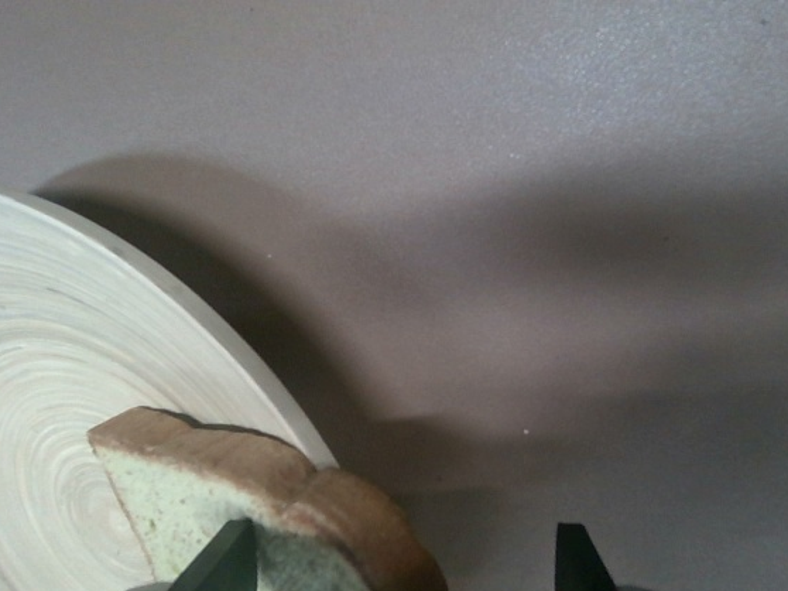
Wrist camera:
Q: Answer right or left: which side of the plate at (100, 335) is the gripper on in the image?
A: Right.
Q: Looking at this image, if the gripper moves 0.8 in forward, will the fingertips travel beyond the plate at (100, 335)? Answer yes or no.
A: No.
